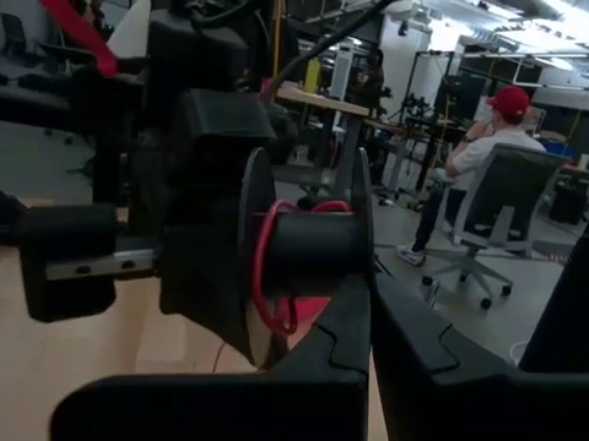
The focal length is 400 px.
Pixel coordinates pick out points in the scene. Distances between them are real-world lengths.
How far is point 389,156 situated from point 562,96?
2.691m

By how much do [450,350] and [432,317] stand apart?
0.013m

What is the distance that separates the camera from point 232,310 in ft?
0.696

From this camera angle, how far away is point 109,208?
0.696ft

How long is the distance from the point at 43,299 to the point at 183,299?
6.5 centimetres

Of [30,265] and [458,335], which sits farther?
[30,265]

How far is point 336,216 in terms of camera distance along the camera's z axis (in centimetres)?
13.0

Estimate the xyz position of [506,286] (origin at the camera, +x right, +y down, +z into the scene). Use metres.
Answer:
(1.505, 0.467, 2.699)

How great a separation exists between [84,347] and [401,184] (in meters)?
3.934

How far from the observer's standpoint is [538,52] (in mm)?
4850

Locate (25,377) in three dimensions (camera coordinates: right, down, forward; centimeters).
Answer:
(-22.3, 13.1, 35.0)

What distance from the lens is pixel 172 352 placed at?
0.409 m

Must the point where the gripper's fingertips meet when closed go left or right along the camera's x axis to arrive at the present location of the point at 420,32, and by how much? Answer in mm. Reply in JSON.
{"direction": "right", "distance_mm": 1536}

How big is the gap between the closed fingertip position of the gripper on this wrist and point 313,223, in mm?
31

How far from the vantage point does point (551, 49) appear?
187.34 inches

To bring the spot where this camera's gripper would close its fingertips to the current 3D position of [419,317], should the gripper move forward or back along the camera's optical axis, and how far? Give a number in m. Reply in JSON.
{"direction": "back", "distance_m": 0.034}

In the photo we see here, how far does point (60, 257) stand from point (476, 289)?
282.5cm

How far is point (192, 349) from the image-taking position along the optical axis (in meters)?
0.418

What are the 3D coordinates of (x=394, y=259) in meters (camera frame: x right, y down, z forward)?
(0.756, 0.291, 2.946)

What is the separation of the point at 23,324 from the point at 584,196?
535.5 cm

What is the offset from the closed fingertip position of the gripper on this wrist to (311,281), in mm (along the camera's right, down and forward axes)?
(-15, 0, 18)

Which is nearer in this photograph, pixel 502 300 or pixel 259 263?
pixel 259 263

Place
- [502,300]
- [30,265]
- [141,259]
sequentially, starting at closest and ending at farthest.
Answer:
[30,265], [141,259], [502,300]

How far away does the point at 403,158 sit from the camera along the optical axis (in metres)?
4.012

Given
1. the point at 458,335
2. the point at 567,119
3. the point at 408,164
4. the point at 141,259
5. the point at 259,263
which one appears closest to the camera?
the point at 458,335

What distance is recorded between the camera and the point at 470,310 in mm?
2329
